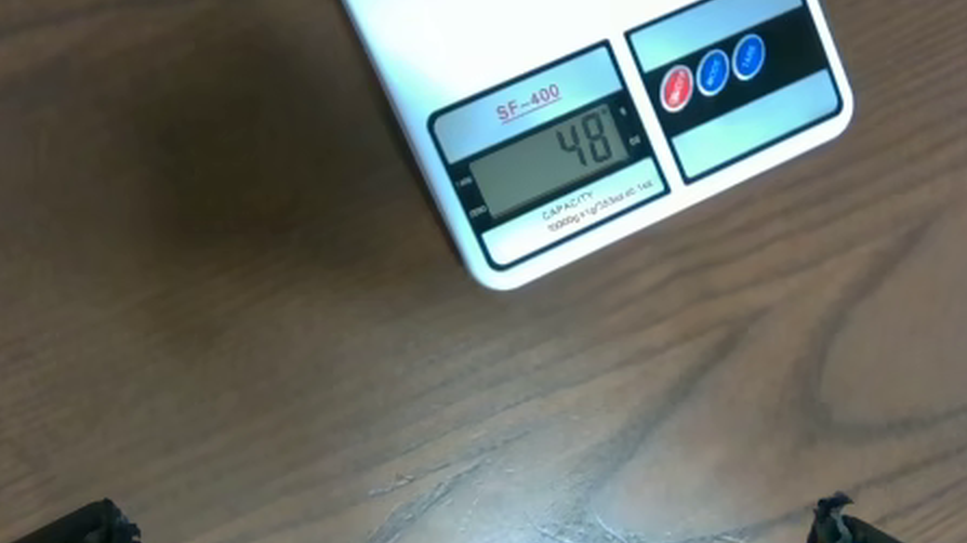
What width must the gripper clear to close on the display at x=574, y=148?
~1.9 cm

